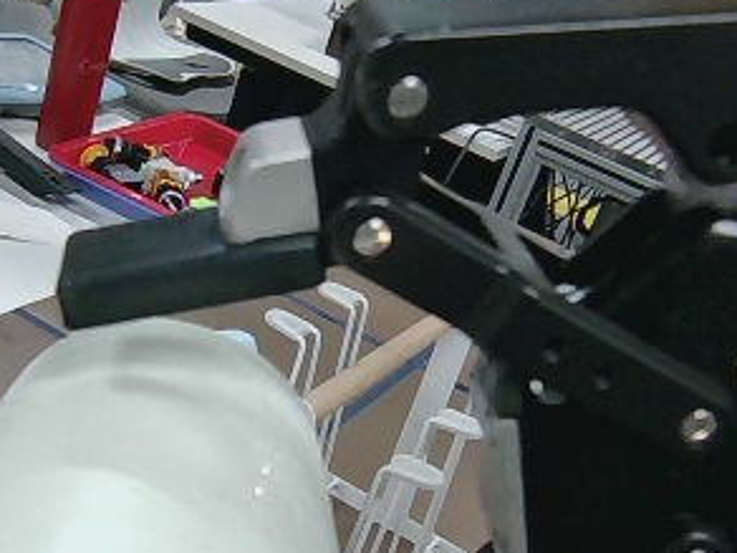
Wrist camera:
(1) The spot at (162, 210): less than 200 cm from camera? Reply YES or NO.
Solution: YES
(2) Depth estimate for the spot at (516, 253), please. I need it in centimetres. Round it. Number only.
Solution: 17
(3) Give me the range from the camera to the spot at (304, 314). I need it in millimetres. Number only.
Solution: 952
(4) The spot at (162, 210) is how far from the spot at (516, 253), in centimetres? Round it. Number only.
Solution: 107
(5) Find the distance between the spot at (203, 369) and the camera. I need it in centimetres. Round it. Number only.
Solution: 17
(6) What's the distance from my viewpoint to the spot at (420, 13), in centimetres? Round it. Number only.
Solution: 16
